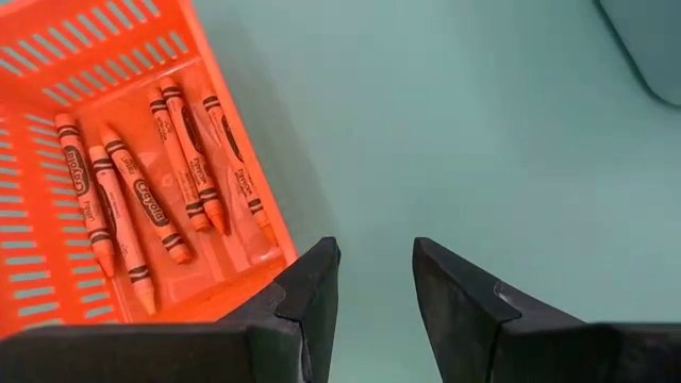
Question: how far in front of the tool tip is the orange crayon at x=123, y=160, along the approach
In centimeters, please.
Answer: 7.8 centimeters.

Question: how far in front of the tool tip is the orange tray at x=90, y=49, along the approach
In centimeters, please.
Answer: 8.3 centimeters.

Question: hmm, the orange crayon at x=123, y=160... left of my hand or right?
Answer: Left.

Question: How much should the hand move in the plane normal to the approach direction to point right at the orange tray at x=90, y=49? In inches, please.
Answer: Left 5.3 inches, then up 2.6 inches.

